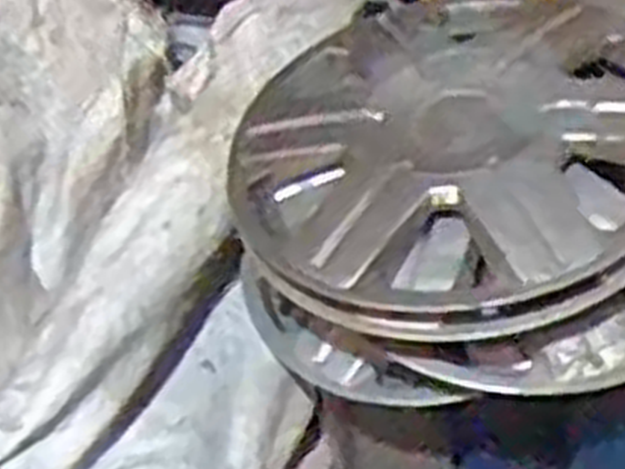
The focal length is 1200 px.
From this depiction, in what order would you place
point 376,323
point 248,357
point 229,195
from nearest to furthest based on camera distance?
point 376,323, point 229,195, point 248,357

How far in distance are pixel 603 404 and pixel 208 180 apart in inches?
15.71

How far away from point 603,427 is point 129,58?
0.511 metres

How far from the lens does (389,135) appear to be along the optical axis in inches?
34.09

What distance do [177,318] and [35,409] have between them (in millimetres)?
134

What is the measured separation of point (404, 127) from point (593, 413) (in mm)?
337

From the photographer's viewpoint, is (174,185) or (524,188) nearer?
(524,188)

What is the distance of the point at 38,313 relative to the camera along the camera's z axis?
906 mm

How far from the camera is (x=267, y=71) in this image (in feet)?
3.238

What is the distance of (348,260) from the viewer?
2.629ft

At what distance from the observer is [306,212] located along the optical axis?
2.872ft

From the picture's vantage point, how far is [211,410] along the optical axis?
967mm

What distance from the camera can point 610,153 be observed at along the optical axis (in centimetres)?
81.6

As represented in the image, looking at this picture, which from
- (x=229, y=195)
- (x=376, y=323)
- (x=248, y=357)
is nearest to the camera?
(x=376, y=323)

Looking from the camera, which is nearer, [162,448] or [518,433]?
[162,448]

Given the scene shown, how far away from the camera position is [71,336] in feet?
2.897

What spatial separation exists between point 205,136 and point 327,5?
0.179 metres

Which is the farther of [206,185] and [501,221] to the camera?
[206,185]

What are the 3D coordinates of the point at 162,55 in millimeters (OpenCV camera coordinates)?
(-121, -146, 1003)

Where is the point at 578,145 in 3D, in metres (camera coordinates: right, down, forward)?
(0.183, -0.061, 0.815)

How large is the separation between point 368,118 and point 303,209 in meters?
0.082

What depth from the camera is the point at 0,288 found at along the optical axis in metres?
0.903

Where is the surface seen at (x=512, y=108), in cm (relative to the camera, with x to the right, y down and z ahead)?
(13.8, -8.7, 82.4)
